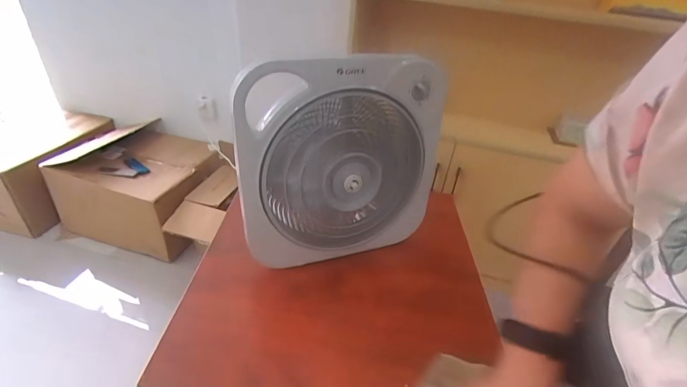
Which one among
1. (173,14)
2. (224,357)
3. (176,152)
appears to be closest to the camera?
(224,357)

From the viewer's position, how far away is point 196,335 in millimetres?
500

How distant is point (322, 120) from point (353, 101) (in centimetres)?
5.3

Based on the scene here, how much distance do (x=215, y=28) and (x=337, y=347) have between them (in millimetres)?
1031

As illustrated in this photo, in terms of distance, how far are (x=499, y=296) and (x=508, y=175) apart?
42.50 inches

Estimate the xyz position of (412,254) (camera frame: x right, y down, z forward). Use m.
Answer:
(0.135, 0.119, 0.688)

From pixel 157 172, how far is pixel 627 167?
5.022 ft

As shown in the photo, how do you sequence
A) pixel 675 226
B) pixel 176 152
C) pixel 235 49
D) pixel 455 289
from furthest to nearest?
pixel 176 152 → pixel 235 49 → pixel 455 289 → pixel 675 226

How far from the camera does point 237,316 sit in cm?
53.4

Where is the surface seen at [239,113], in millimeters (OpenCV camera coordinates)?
(-135, -105, 463)

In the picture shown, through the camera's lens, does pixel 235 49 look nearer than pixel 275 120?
No

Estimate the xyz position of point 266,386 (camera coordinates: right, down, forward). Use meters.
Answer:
(-0.100, 0.251, 0.460)

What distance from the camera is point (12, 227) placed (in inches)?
56.95

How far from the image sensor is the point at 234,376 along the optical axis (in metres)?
0.46

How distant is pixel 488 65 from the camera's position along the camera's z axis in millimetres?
1270

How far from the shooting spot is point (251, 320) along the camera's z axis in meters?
0.53

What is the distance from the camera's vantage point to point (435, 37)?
1118 mm

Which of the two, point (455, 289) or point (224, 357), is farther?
point (455, 289)

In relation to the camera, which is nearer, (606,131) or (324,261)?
(606,131)

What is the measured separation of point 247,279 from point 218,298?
56 millimetres

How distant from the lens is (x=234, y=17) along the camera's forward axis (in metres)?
1.06

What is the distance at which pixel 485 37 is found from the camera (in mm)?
1174

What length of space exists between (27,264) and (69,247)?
32.4cm
